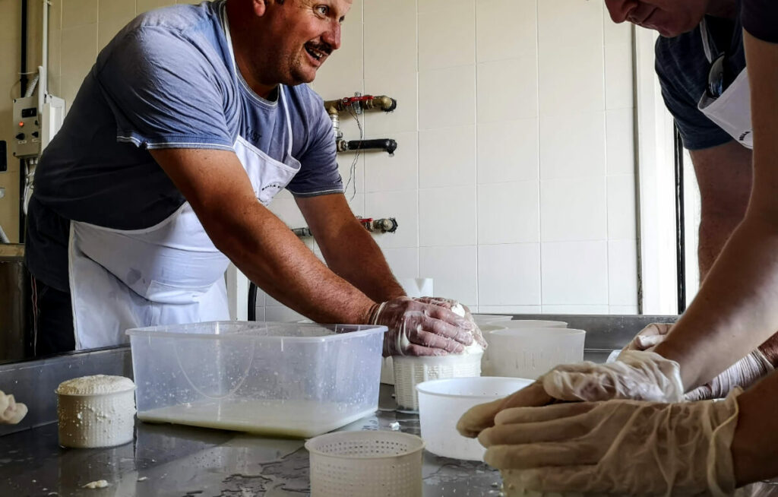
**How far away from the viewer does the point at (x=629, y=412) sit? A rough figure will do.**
About 34 inches

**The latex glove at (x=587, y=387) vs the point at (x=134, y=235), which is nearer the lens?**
The latex glove at (x=587, y=387)

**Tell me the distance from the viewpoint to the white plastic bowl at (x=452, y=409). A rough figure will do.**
About 40 inches

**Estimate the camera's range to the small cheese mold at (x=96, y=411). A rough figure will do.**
About 43 inches

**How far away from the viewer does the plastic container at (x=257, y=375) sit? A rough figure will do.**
About 46 inches

